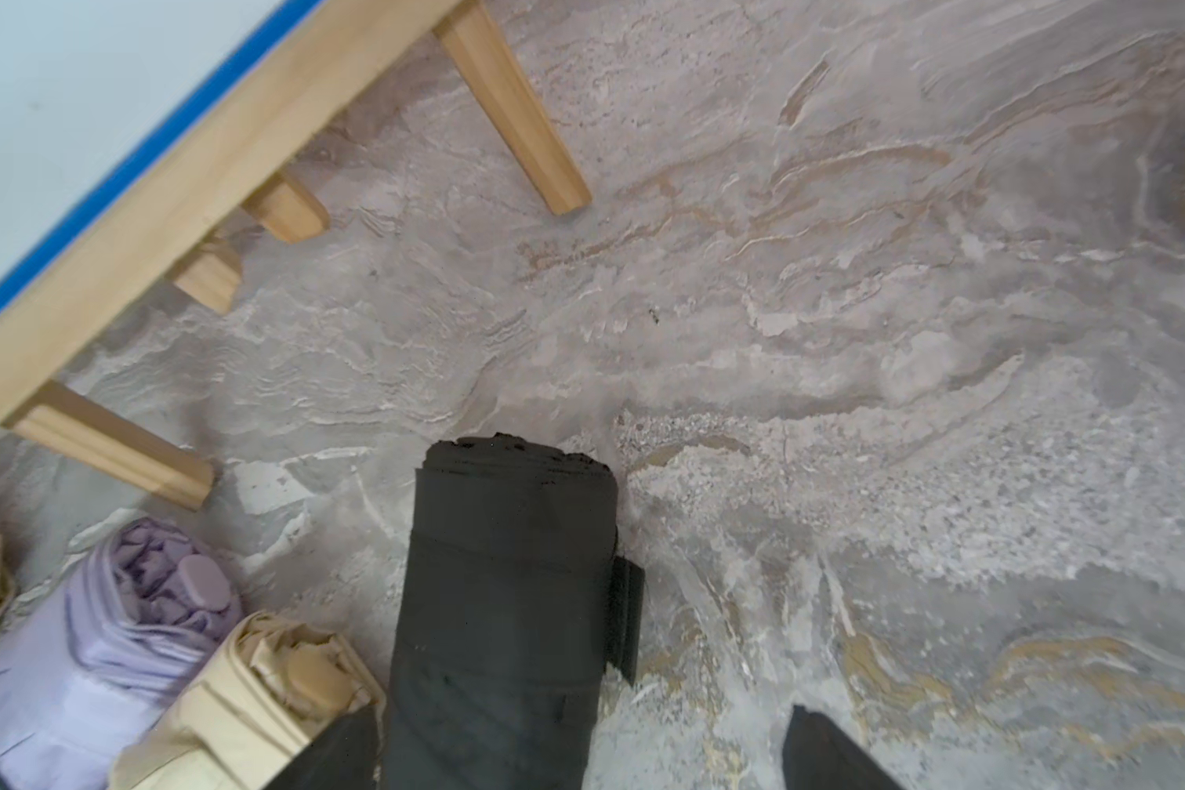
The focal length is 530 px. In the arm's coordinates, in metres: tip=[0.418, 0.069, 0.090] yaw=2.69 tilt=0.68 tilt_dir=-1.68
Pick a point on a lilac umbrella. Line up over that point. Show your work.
Lilac umbrella: at (69, 687)
Spot straight below the gripper: (642, 665)
Error right in the image ≈ -0.178 m
Error up in the image ≈ -0.012 m
Image right, in the arm's axes = (cos(yaw), sin(yaw)) = (cos(2.69), sin(2.69)) = (-0.900, 0.436)
Image up, in the arm's axes = (-sin(yaw), cos(yaw)) = (-0.436, -0.900)
Move = error right · image right + error up · image up = -0.178 · (-0.900, 0.436) + (-0.012) · (-0.436, -0.900) = (0.165, -0.067) m
Target = tip + move = (0.418, 0.069) + (0.165, -0.067) = (0.583, 0.002) m
Distance to move = √(0.165² + (-0.067)²) = 0.178 m
Lined up before the move (within 0.02 m)? 0.178 ≥ 0.02, so no
